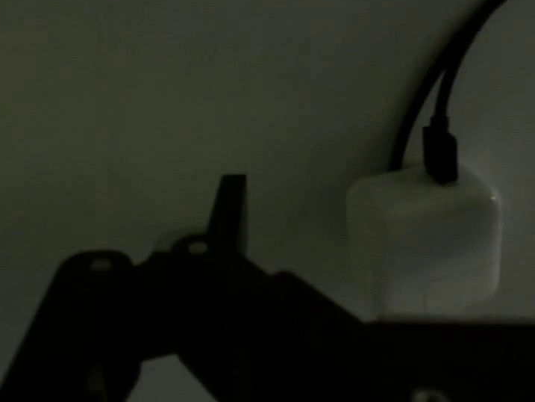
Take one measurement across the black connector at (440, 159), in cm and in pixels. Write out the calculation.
Physical size ~ 2.1 cm
Edges: (438, 116), (442, 184)
Size in the image = sqrt((442 - 438)**2 + (184 - 116)**2) = 68 px
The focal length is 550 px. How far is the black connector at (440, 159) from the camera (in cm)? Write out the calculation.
Distance from the camera = focal length * physical size / size in the image = 550 * 2.1 / 68 = 17.0 cm
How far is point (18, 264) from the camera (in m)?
0.195
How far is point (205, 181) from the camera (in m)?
0.188
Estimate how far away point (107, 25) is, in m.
0.168
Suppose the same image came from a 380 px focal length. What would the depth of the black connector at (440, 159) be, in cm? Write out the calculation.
Distance from the camera = focal length * physical size / size in the image = 380 * 2.1 / 68 = 11.7 cm
